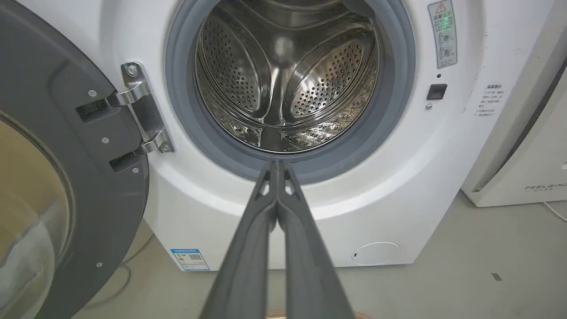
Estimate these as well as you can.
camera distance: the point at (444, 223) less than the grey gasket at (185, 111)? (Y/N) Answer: N
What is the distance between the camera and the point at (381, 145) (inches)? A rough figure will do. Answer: Looks like 14 in.
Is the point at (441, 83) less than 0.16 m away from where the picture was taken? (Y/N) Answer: N
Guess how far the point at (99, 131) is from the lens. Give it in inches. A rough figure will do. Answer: I'd estimate 10 in.
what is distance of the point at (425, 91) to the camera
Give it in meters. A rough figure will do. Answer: Approximately 0.30 m.
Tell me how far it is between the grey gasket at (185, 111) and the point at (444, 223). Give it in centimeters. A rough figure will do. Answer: Somewhere around 79 cm.
